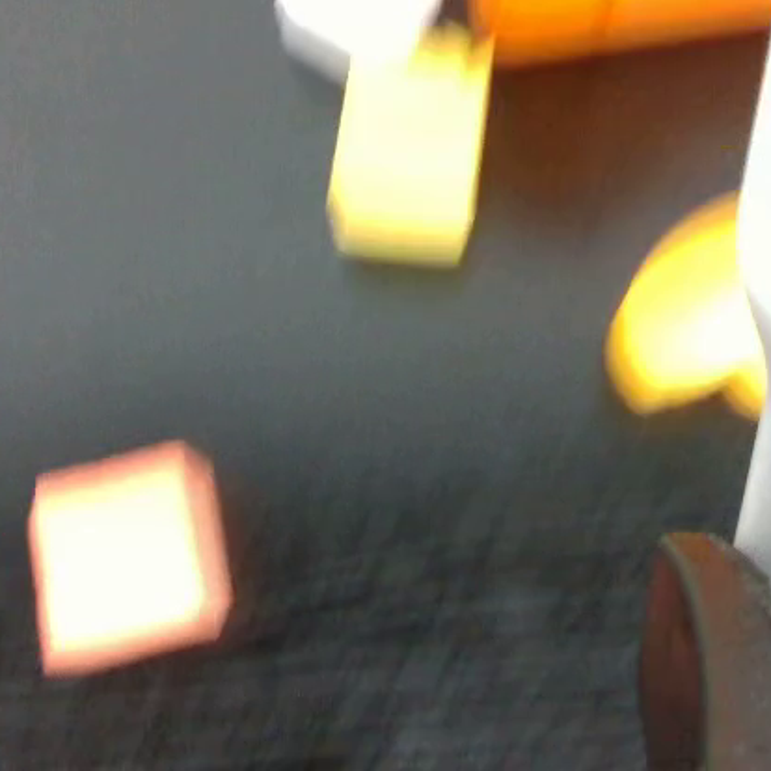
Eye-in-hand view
What is the depth value of the yellow cube at <414, 114>?
Estimated at 300 millimetres.
What is the depth value of the orange cube at <125, 529>?
Estimated at 277 millimetres.
What is the longest measurement of the yellow cube at <414, 114>?
I'd say 63 millimetres.
What would you say the width of the yellow cube at <414, 114> is?
About 38 millimetres, judging by the image.
How far apart are the orange cube at <125, 529> and the yellow cube at <414, 114> in real space, point to point?
It comes to 131 millimetres.
